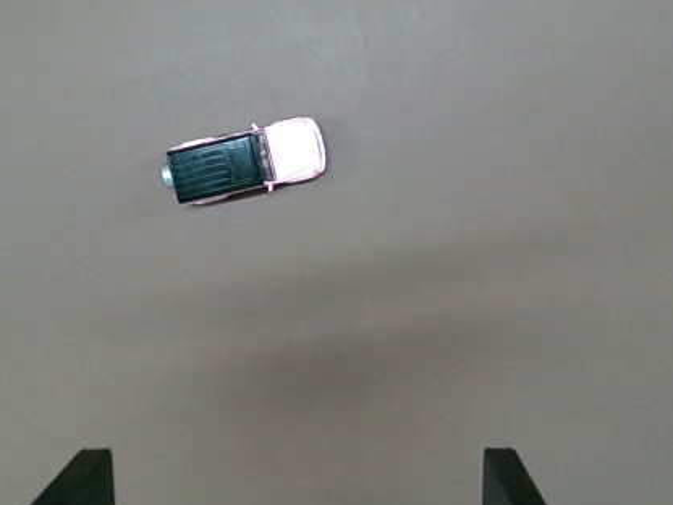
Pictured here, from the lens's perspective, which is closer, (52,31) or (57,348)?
(52,31)

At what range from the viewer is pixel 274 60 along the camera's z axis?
521 mm

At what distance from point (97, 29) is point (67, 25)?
0.085ft

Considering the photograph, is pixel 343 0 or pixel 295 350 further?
pixel 295 350

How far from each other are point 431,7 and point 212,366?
0.36 m

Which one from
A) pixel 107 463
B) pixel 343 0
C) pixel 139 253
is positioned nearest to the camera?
pixel 107 463

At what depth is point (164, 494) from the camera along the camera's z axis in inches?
23.35

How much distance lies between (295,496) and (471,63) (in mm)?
420

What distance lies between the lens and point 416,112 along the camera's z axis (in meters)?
0.53

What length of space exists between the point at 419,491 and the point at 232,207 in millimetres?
313

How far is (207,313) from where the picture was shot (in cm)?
56.1

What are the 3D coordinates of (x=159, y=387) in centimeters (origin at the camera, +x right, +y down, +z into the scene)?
(-16.0, 12.2, 57.4)

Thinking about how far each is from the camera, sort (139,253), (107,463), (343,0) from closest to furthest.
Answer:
(107,463) < (343,0) < (139,253)

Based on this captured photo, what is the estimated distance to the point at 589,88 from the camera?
0.52 metres

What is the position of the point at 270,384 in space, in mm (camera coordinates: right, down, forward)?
(-59, 118, 573)

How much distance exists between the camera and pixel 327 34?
51.6 centimetres

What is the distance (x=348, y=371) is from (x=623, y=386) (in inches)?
9.82

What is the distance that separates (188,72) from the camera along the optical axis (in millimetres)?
523

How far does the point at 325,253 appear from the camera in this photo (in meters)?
0.55

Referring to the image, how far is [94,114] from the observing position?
530mm

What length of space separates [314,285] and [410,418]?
0.15 metres

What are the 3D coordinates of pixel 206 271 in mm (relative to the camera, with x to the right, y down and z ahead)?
(-115, 16, 555)
